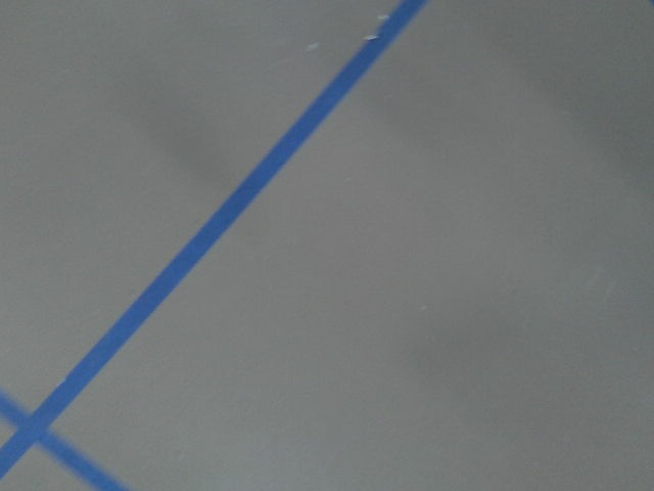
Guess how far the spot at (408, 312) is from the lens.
approximately 25.5 centimeters

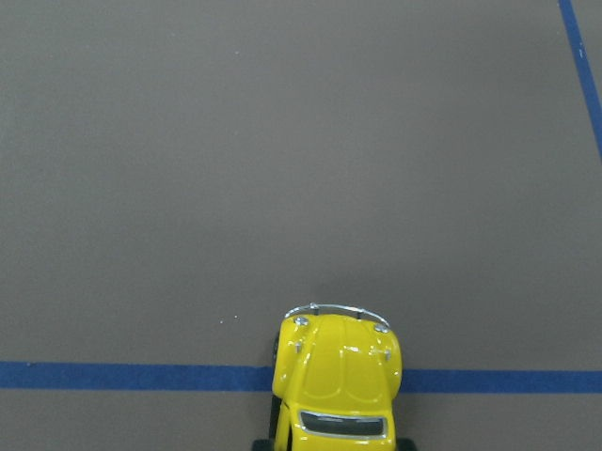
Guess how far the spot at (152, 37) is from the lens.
approximately 23.1 centimeters

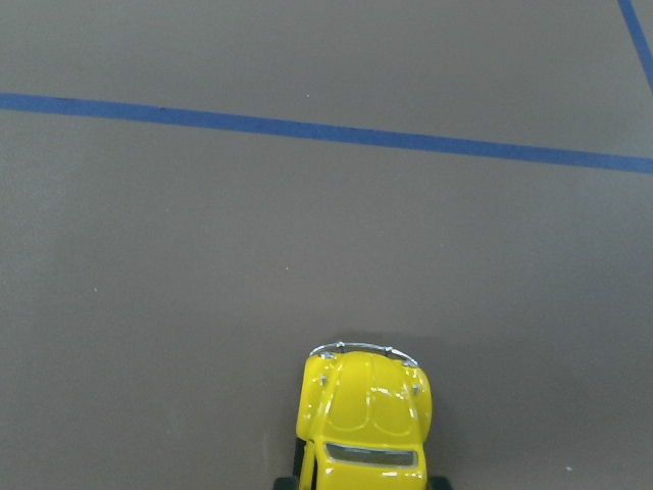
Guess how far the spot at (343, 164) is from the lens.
approximately 23.7 centimeters

